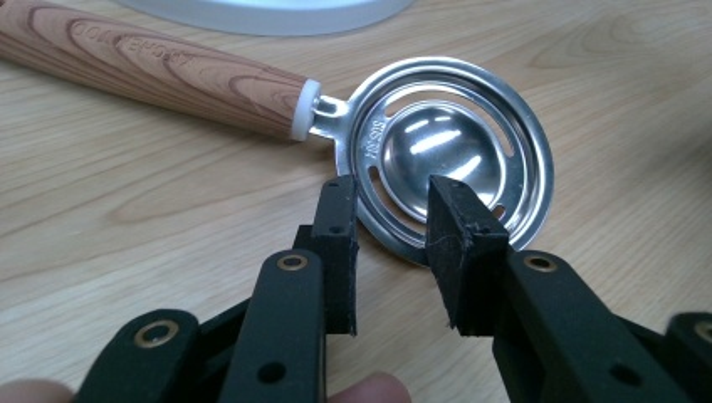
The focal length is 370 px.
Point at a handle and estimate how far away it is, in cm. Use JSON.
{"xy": [103, 54], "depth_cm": 10.4}
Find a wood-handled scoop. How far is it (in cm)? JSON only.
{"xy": [434, 120], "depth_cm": 11.3}
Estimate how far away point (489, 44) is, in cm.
17.7
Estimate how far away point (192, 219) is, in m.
0.103
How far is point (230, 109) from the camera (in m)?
0.107
